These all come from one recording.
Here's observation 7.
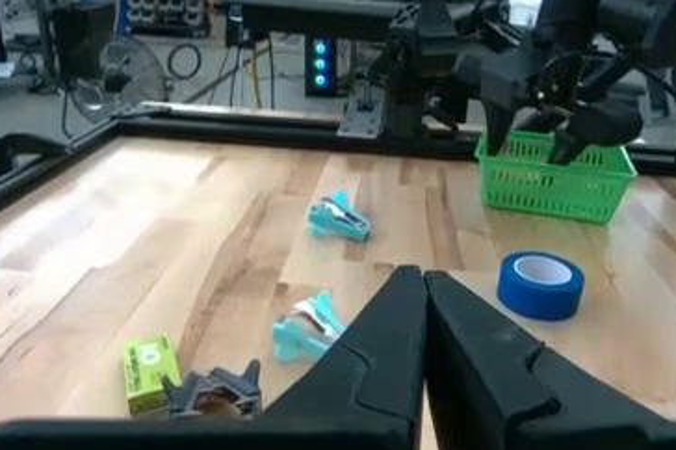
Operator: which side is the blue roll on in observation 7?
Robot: Right
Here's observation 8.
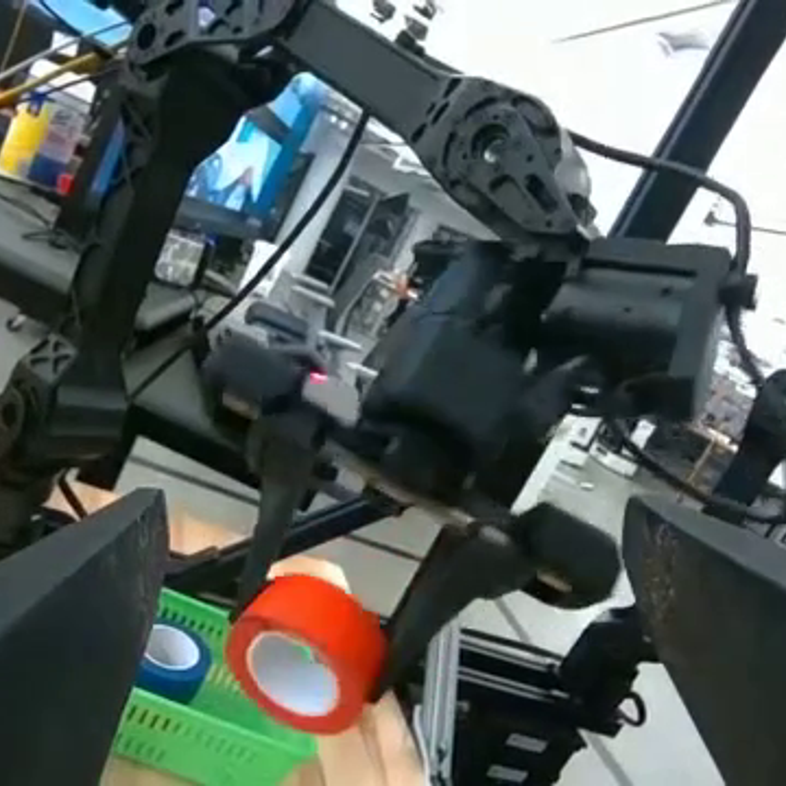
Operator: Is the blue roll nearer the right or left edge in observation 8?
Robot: Left
